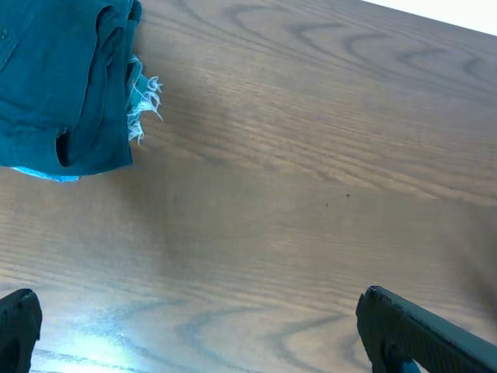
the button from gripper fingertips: 409 millimeters
